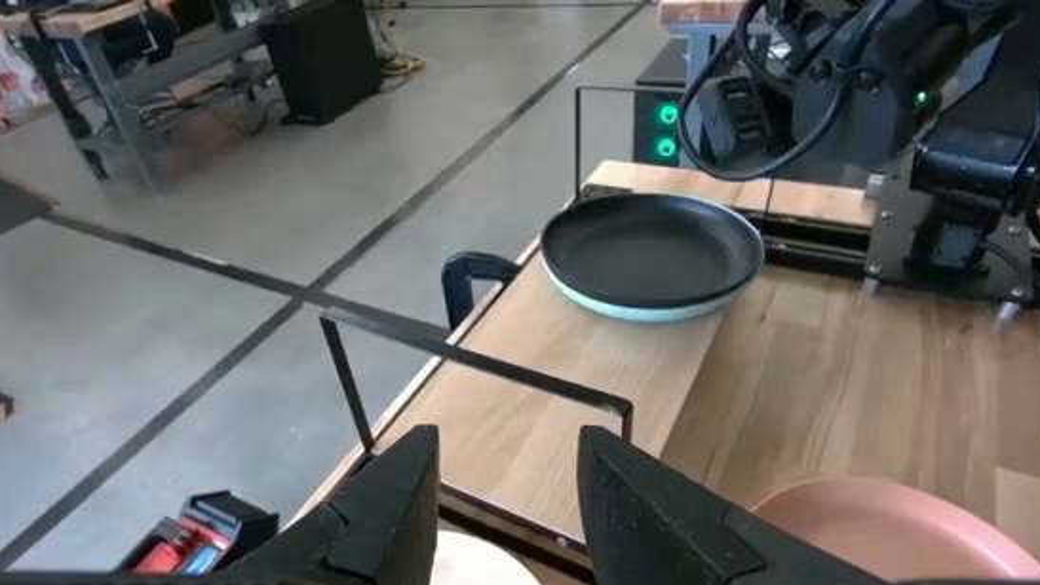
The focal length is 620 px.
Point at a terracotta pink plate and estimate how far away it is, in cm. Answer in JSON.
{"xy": [905, 534], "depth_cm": 41.4}
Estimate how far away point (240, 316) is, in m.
2.351
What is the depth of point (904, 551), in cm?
40.6
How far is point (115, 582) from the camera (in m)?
0.035
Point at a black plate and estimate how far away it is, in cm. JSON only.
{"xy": [643, 249], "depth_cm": 59.0}
